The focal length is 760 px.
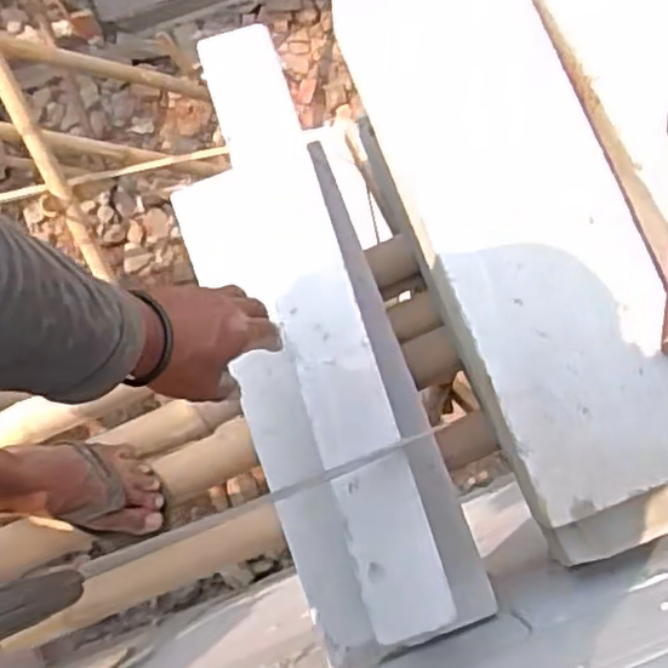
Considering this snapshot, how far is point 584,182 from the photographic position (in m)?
0.788

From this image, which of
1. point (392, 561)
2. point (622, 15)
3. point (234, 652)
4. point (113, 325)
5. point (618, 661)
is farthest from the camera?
point (234, 652)

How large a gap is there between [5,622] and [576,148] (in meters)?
0.686

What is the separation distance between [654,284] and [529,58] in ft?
0.900

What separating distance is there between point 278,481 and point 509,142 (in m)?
0.475

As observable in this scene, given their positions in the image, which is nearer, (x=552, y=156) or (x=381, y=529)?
(x=381, y=529)

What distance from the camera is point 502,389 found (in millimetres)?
731

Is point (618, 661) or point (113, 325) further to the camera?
point (618, 661)

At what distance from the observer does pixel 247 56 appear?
0.790m

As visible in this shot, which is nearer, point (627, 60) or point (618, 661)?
point (618, 661)

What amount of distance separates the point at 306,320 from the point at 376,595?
25.3 cm

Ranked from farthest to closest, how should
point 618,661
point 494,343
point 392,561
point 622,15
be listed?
point 622,15 → point 494,343 → point 392,561 → point 618,661

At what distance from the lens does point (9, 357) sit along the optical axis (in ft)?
1.321

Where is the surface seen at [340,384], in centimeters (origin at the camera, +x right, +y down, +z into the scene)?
(0.6, 4.6, 68.6)

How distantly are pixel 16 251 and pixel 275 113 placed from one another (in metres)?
0.501

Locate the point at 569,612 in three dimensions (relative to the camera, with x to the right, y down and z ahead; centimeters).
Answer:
(23.7, 28.1, 75.8)

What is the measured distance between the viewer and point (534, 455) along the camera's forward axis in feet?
2.391

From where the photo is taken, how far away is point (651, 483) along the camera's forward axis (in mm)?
723

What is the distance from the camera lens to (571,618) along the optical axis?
73.5cm

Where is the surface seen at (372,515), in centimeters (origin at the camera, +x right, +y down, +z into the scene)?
(3.4, 15.9, 66.4)

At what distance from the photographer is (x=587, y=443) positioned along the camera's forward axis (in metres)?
0.729

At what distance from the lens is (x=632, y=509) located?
0.791 metres

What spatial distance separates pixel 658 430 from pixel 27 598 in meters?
0.587
